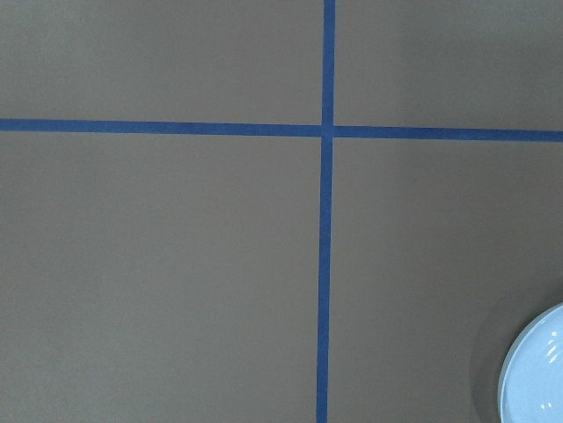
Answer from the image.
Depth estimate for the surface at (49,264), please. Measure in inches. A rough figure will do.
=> 14
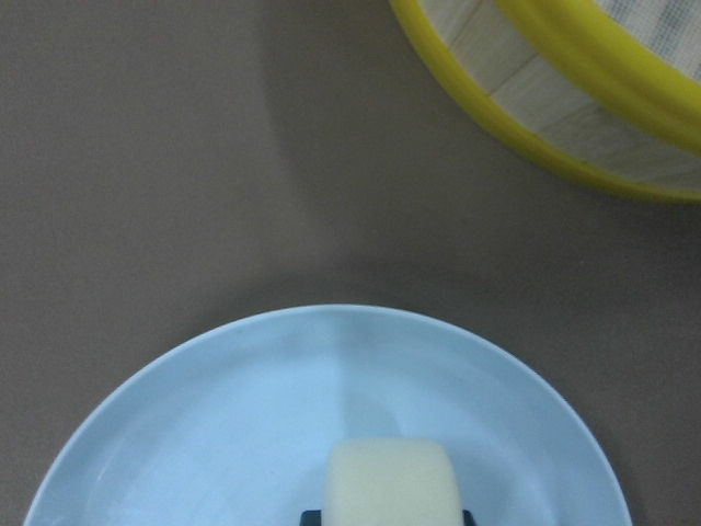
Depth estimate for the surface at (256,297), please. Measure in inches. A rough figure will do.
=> 7
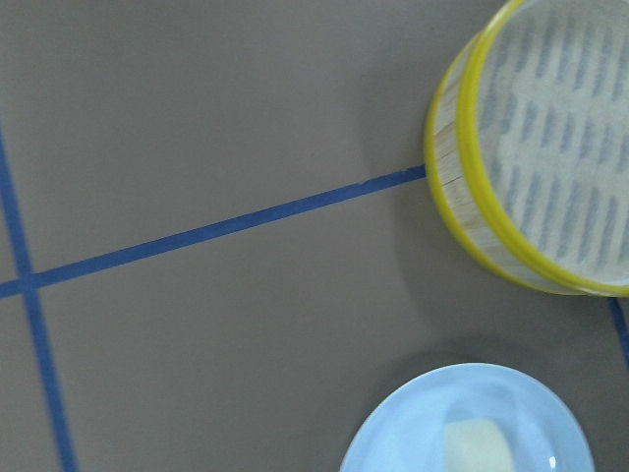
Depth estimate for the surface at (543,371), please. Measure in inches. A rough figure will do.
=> 13
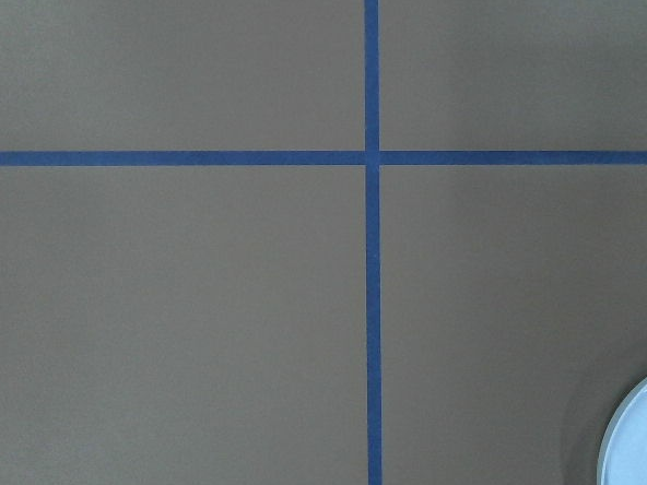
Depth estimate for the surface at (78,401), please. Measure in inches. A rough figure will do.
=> 14
